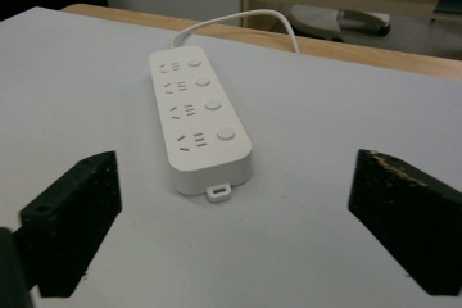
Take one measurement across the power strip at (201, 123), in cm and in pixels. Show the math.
Physical size ≈ 6.6 cm
Edge pixels: (163, 130), (238, 117)
Apparent size = √((238 − 163)² + (130 − 117)²) = 76 px
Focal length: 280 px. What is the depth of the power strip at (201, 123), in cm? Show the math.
Depth = focal length × physical size / apparent size = 280 × 6.6 / 76 = 24.3 cm
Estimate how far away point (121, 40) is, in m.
0.45
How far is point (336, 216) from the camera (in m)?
0.21
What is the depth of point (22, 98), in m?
0.35
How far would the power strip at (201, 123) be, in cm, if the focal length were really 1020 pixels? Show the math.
Depth = focal length × physical size / apparent size = 1020 × 6.6 / 76 = 88.6 cm
